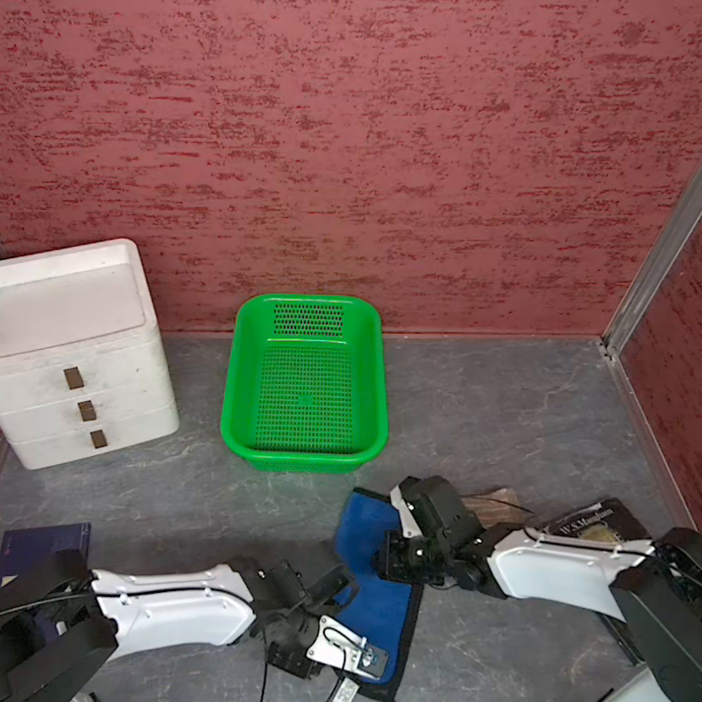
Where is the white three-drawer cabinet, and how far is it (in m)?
(64, 345), 0.880 m
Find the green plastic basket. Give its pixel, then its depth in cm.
(305, 378), 115.2 cm
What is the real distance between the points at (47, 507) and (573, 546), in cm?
78.5
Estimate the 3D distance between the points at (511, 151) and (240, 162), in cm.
42.7
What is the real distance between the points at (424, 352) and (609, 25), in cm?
59.4
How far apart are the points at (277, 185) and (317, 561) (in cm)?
61.5
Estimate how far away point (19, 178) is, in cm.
100.4
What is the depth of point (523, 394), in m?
1.151
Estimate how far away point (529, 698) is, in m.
0.817
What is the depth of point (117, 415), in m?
0.989
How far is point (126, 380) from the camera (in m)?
0.940
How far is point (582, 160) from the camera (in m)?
0.976
